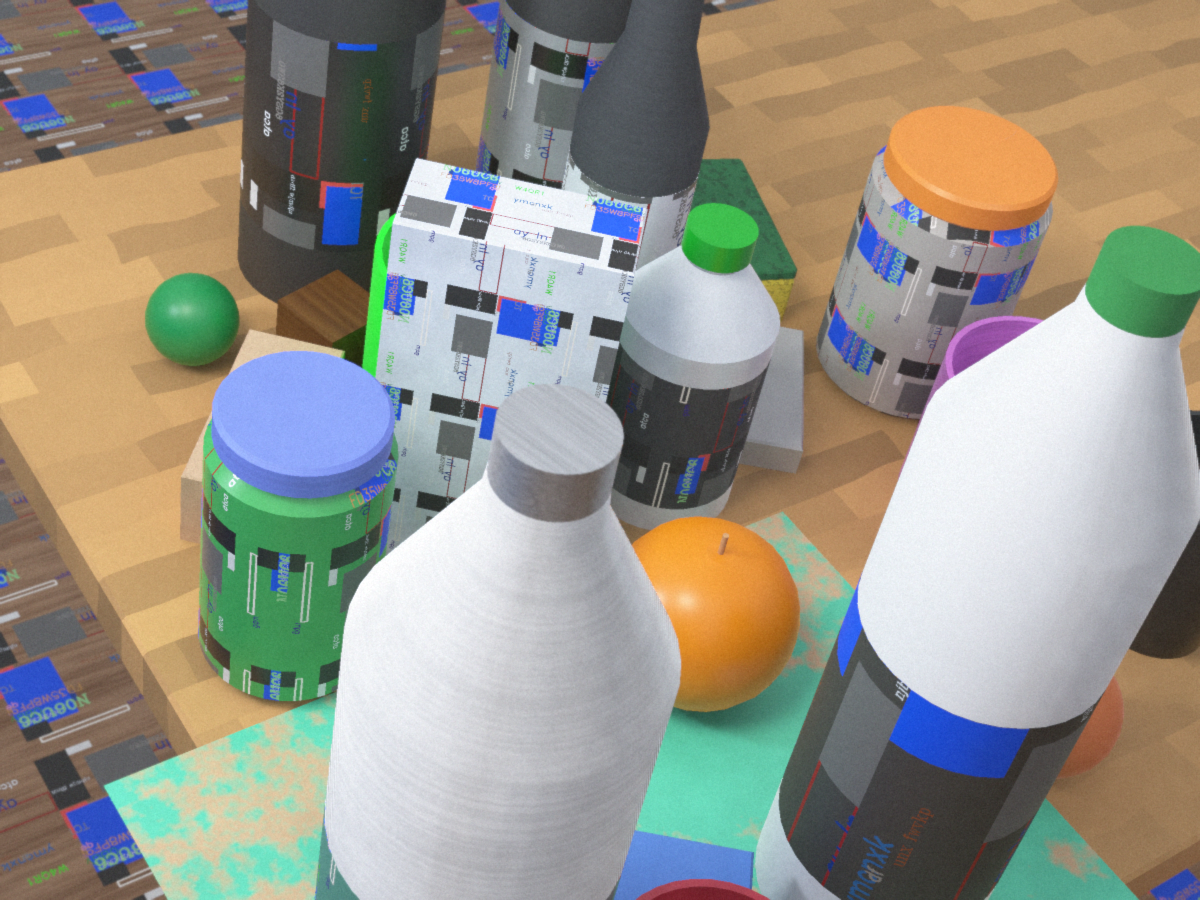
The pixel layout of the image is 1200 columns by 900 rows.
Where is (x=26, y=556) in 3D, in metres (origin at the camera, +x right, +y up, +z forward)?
(-0.575, -0.107, 1.894)

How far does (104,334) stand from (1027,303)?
0.484 meters

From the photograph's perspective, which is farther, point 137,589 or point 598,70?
point 598,70

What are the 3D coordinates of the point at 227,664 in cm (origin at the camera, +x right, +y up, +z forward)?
(-14.6, -8.4, 73.9)

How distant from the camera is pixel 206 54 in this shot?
2566 millimetres

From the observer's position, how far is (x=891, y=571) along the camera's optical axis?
597 mm

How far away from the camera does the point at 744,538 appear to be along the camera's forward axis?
29.86 inches

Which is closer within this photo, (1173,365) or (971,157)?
(1173,365)

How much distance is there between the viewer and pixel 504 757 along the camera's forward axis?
0.456 meters

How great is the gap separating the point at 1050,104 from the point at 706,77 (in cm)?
22.0

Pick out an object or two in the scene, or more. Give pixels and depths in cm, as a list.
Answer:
- jar (291, 518): 67.3 cm
- ball (192, 319): 85.1 cm

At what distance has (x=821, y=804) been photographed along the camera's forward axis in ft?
2.187

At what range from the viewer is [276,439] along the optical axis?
2.198 feet

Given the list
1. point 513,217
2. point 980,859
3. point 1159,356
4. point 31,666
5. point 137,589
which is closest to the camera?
point 1159,356

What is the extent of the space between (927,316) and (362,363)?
0.265 meters

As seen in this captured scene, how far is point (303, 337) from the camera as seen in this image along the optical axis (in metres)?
0.867

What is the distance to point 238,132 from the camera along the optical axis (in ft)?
3.332

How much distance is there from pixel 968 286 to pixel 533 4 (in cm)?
23.7
